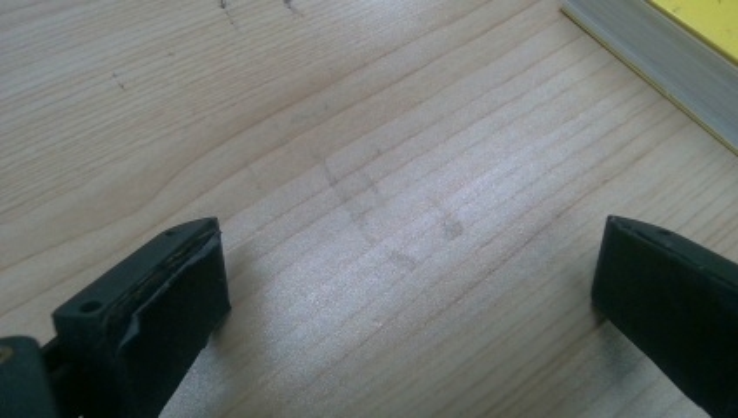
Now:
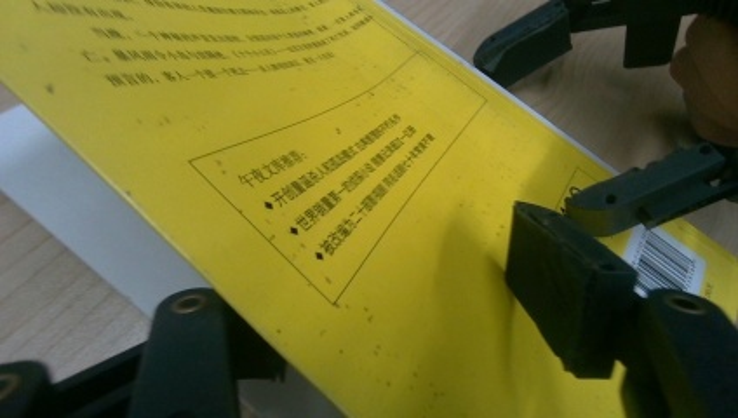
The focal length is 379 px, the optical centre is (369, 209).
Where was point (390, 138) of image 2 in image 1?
out of view
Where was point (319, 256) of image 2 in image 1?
out of view
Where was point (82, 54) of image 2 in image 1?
out of view
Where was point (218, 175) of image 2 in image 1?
out of view
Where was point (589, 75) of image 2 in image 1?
out of view
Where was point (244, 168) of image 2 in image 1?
out of view
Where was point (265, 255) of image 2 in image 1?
out of view
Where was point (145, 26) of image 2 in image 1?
out of view
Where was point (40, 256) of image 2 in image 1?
[606, 54]
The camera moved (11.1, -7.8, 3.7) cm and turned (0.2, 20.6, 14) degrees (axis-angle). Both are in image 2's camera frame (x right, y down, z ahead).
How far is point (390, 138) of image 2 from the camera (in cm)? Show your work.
Match in image 1: out of view, so can't triangulate
Depth by eye ≈ 11.8 cm
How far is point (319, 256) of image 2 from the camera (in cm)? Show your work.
Match in image 1: out of view, so can't triangulate
Depth by eye ≈ 8.2 cm
